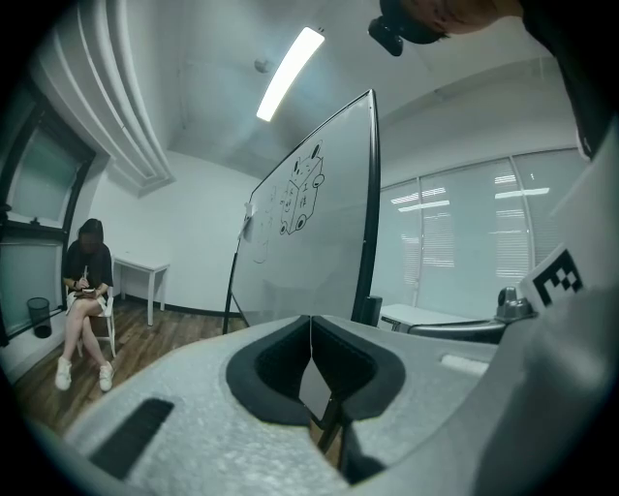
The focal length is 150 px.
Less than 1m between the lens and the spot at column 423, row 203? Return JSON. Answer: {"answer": false}
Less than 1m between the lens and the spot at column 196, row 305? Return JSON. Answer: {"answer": false}
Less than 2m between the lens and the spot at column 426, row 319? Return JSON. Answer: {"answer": true}
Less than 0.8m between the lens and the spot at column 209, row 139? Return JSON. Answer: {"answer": false}
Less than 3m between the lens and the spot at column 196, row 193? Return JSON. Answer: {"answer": true}
